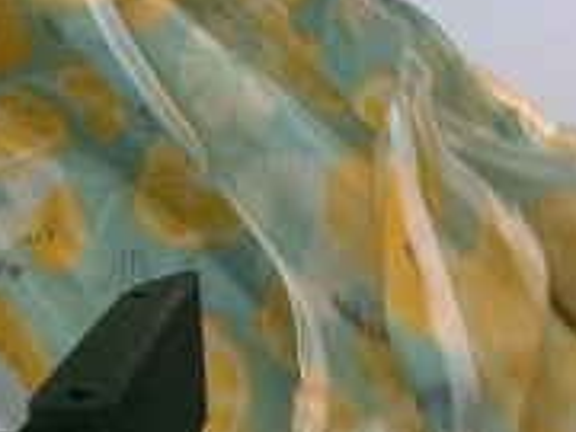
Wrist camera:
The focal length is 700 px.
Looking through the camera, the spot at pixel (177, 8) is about twenty-one centimetres away.
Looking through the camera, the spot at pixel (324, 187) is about eighteen centimetres away.
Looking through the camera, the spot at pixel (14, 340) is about twenty centimetres away.
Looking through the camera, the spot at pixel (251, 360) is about nineteen centimetres away.
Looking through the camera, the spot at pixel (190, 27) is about twenty centimetres away.
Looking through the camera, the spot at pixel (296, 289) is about seventeen centimetres away.
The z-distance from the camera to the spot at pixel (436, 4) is forty centimetres.
